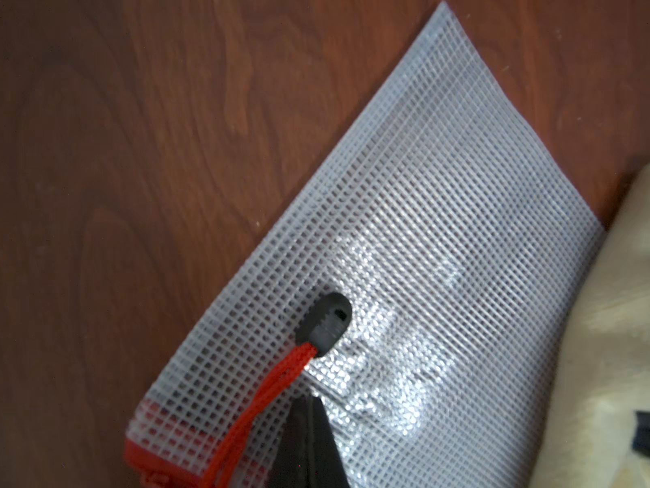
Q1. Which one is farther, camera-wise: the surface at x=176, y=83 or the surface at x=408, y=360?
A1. The surface at x=408, y=360.

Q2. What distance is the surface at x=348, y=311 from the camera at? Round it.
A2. ~9 centimeters.

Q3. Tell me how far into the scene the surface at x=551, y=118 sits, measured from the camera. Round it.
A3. ~13 centimeters.

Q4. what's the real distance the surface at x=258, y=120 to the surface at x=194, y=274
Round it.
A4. ~5 centimeters.

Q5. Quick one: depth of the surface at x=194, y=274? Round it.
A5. ~9 centimeters.

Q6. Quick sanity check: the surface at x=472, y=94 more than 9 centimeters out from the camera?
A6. Yes.

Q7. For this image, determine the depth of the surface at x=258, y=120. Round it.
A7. ~9 centimeters.

